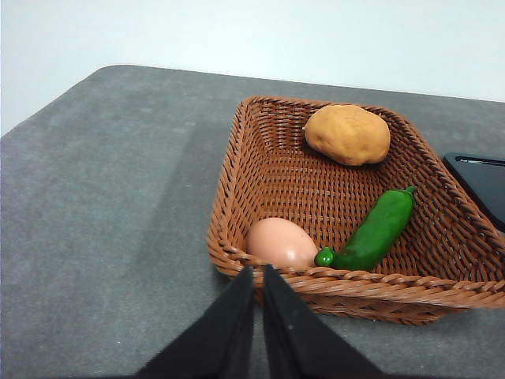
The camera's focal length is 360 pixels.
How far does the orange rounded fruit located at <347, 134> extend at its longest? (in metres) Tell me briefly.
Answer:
Roughly 0.092 m.
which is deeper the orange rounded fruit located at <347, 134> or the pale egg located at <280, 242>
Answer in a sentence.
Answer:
The orange rounded fruit is the farther one.
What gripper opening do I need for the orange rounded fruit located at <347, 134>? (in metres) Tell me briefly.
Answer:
Close to 0.063 m.
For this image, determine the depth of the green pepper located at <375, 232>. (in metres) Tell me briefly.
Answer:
0.274 m or so.
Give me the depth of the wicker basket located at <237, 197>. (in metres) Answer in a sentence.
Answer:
It's roughly 0.271 m from the lens.
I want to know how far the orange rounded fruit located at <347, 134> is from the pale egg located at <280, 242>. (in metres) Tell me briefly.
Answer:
roughly 0.173 m
